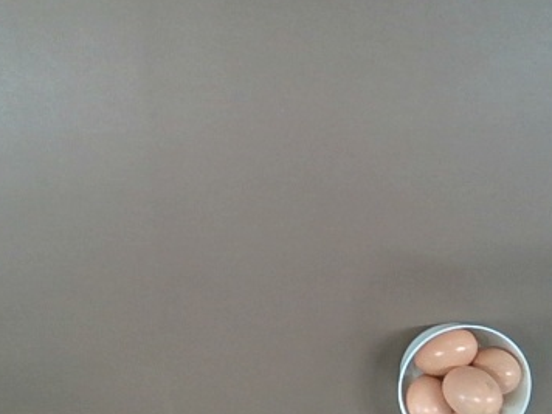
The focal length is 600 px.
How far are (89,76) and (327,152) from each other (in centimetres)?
22.9

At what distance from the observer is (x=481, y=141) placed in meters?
0.56

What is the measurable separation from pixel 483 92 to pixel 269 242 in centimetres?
23.7

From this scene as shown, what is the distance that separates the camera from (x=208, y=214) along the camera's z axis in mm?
560

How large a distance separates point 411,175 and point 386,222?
0.05 metres

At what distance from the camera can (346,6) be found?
0.54 metres

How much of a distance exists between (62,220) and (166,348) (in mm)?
157

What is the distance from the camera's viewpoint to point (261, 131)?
0.55 m

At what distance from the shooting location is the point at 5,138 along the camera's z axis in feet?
1.81

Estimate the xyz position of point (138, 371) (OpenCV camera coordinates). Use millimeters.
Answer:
(-134, 160, 575)

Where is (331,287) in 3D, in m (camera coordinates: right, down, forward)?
(0.052, 0.077, 0.568)

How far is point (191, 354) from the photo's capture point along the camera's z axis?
1.882 feet

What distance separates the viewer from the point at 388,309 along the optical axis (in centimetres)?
57.0

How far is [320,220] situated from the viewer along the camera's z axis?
1.843 feet

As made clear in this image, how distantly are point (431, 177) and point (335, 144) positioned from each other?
3.69 inches

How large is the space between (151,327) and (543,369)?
0.38m

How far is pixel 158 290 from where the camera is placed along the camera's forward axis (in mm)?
567

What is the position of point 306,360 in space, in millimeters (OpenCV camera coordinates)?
(29, 148, 575)
